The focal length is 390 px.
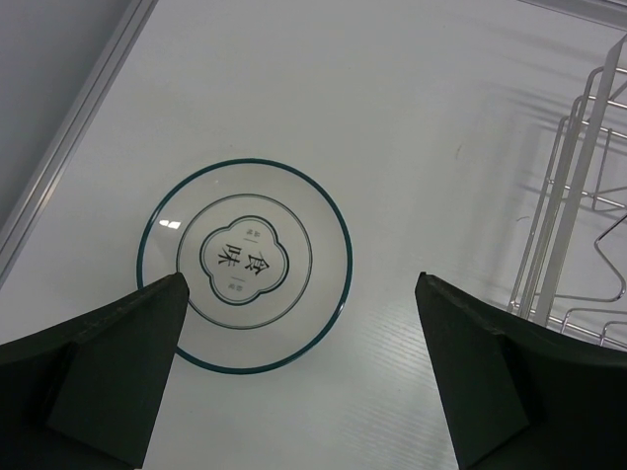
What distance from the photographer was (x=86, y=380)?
86mm

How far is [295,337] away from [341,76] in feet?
0.83

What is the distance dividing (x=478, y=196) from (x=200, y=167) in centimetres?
25.8

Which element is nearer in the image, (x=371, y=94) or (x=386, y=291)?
(x=386, y=291)

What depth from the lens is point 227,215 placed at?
349mm

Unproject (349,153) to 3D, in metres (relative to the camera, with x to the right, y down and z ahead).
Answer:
(0.033, -0.076, 0.363)

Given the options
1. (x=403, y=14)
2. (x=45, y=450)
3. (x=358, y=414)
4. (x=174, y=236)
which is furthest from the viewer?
(x=403, y=14)

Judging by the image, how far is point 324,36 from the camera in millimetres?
394

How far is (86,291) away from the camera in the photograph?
342 millimetres

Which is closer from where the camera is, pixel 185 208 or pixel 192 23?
pixel 185 208

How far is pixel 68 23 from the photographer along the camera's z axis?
39.8 centimetres

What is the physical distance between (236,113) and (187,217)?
114 millimetres

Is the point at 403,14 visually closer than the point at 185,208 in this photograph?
No

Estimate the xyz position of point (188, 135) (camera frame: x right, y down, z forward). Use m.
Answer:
(-0.121, -0.096, 0.374)

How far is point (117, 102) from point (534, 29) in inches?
16.80

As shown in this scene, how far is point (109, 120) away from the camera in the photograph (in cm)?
38.2

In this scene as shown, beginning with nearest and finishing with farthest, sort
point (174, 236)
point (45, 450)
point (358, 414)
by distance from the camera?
point (45, 450) < point (358, 414) < point (174, 236)

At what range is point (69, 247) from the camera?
35.3cm

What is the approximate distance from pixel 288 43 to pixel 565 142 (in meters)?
0.28

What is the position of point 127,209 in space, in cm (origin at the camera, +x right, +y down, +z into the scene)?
(-17.2, -2.3, 35.9)

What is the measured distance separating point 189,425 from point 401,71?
37.4 centimetres

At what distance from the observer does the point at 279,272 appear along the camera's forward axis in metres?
0.34

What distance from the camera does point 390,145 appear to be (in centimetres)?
36.3
